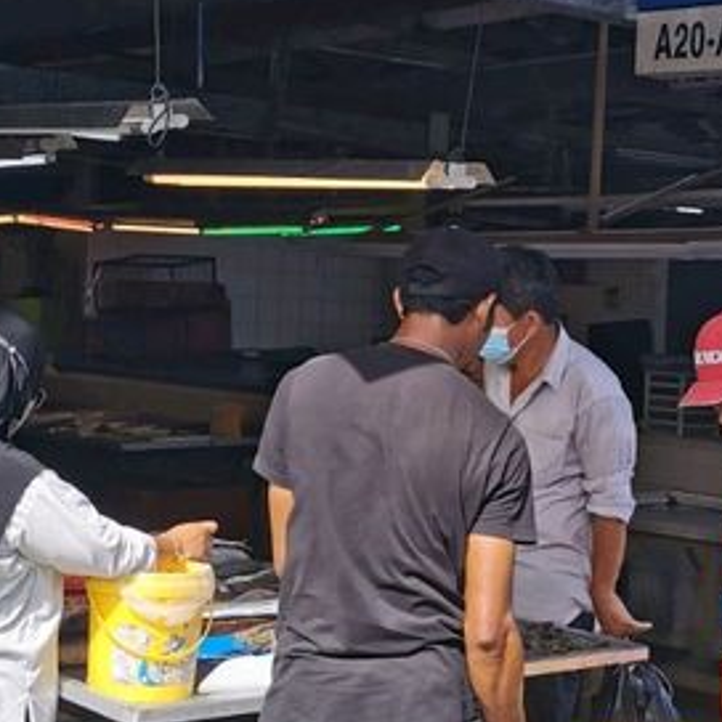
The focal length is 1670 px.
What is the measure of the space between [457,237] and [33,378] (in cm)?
104

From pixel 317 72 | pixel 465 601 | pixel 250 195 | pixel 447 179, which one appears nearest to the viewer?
pixel 465 601

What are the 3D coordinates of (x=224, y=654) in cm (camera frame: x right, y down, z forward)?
(-38, 82, 478)

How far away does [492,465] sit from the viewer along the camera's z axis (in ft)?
12.1

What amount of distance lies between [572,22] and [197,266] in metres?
7.02

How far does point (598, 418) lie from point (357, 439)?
2068 millimetres

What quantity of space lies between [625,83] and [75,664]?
18.3ft

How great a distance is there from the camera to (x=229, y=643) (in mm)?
4864

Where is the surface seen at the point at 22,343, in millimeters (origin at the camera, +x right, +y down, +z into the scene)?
(-773, -43, 3940)

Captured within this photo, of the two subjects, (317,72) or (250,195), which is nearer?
(250,195)

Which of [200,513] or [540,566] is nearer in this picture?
[540,566]

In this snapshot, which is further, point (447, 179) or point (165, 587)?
point (447, 179)

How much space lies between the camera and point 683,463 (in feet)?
31.9

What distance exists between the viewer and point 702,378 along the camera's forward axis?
4.53 meters

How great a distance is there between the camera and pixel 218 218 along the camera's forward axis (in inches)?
360

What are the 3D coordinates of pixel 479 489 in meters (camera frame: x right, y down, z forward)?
(0.26, 0.28, 3.68)

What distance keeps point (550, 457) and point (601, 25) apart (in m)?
2.59

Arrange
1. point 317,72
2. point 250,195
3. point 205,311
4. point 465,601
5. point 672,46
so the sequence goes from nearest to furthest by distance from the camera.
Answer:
point 465,601 < point 672,46 < point 250,195 < point 317,72 < point 205,311

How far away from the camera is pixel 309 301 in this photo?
15389 millimetres

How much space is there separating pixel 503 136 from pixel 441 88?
0.68m

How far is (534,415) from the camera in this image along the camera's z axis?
5.65 meters

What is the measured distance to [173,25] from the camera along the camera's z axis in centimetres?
887

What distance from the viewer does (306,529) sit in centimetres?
378
